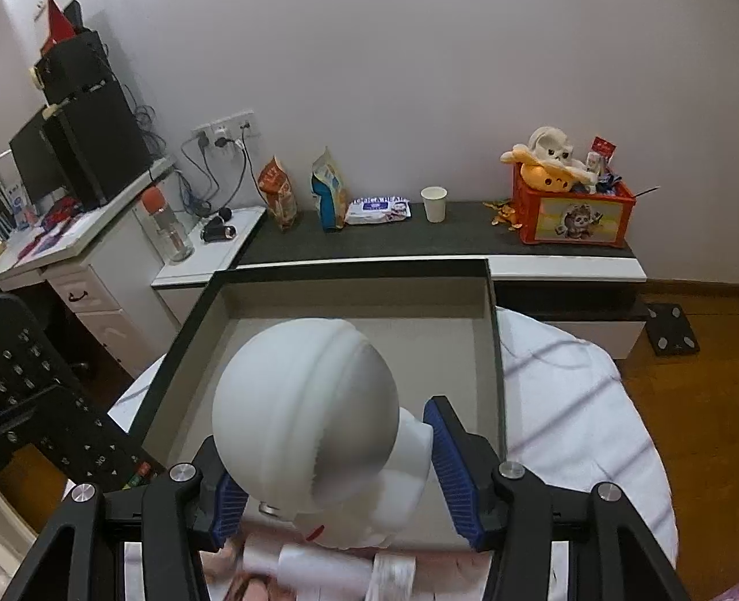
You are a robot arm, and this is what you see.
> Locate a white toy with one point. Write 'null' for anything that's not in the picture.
x=317, y=416
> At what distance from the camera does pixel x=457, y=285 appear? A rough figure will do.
322 mm
